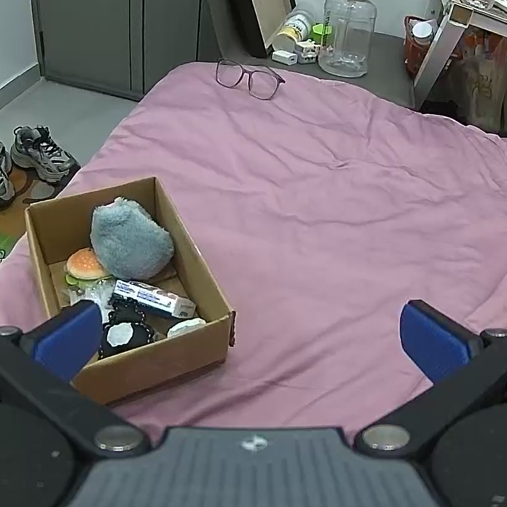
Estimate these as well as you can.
width across the grey plush @ 133,246: 9 centimeters
viewer distance to the cardboard box @ 58,227: 48 centimeters
lens-to-grey plush @ 133,246 distance: 46 centimeters
dist the pink bed cover @ 330,204 to the cardboard box @ 58,227: 36 centimeters
